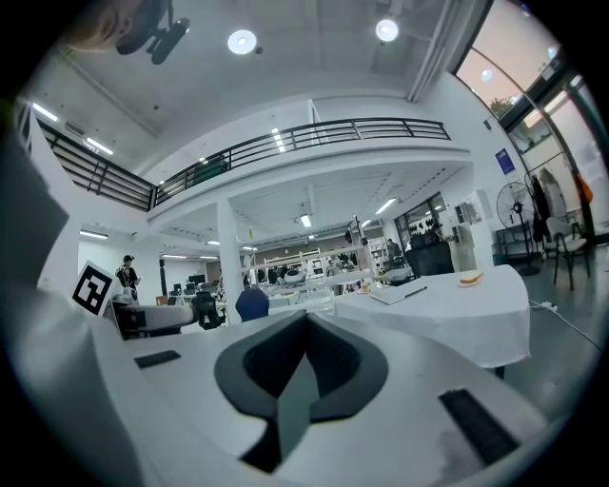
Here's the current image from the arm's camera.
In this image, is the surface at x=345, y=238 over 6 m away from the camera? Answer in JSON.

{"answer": false}

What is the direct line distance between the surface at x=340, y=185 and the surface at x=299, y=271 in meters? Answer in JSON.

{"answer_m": 2.26}

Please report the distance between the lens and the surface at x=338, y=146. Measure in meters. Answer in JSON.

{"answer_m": 2.13}

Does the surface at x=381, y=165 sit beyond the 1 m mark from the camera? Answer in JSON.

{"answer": true}

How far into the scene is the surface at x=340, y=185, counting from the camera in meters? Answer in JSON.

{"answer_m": 3.25}

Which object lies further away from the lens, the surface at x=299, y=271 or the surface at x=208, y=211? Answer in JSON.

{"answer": "surface at x=208, y=211"}

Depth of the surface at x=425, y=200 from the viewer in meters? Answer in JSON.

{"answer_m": 4.17}

